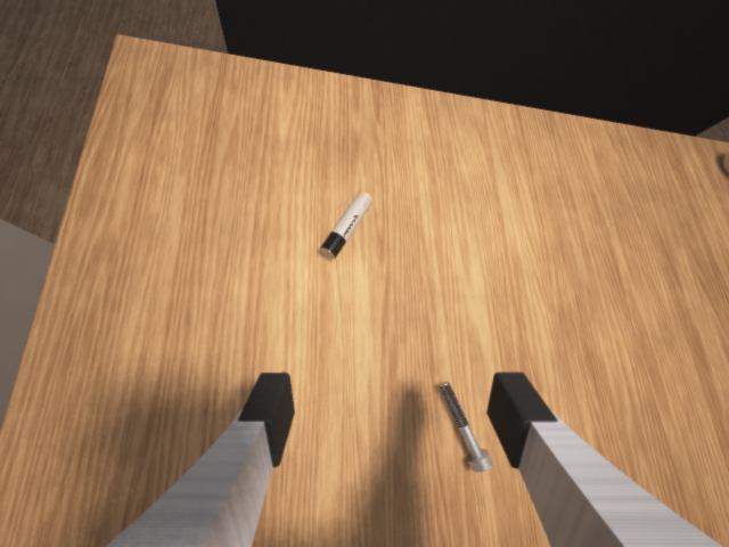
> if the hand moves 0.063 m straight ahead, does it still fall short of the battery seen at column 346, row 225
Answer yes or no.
Yes
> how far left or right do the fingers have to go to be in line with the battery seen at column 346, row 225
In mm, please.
Estimate: 20 mm to the left.
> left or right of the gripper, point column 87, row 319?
Should be left.
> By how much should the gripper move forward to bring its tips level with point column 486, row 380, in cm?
5.3 cm along the approach axis.
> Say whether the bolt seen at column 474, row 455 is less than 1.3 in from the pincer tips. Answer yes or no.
No
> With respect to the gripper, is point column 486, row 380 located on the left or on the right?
Point column 486, row 380? right.
